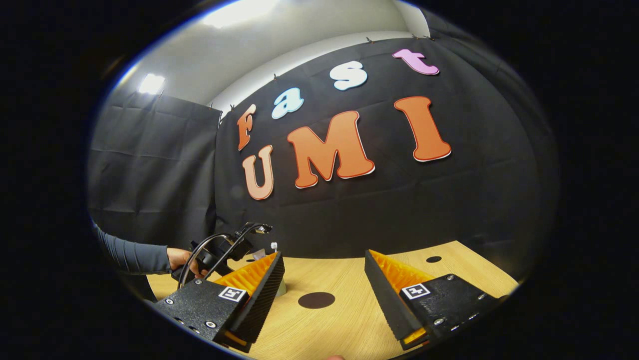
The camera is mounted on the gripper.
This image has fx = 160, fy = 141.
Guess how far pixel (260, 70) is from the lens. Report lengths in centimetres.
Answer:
125.3 cm.
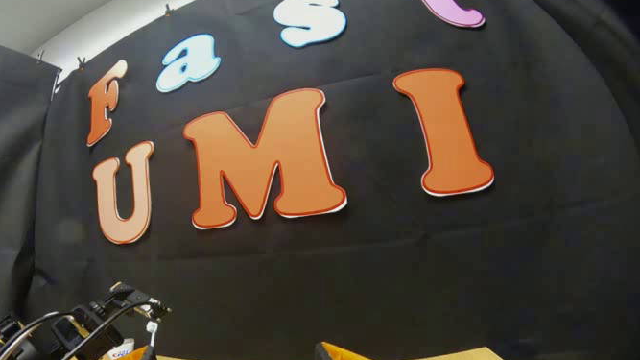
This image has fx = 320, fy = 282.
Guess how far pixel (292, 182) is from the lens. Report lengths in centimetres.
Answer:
62.7 cm.
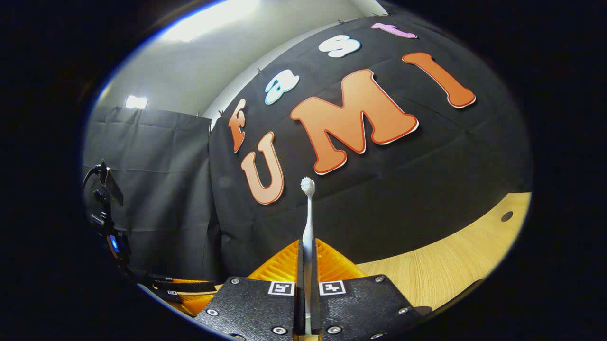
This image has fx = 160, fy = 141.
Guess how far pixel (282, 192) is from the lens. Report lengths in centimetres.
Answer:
60.1 cm.
